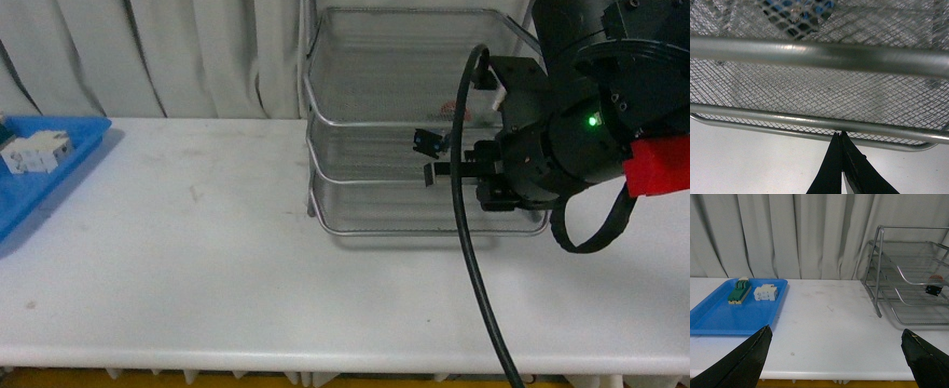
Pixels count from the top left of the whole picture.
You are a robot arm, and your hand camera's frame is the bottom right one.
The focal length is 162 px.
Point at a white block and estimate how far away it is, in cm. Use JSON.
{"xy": [766, 292], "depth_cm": 57.9}
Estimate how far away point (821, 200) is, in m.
0.566
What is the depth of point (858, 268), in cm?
71.5
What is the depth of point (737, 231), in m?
0.623
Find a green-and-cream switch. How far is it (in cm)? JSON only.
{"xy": [740, 291], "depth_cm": 60.0}
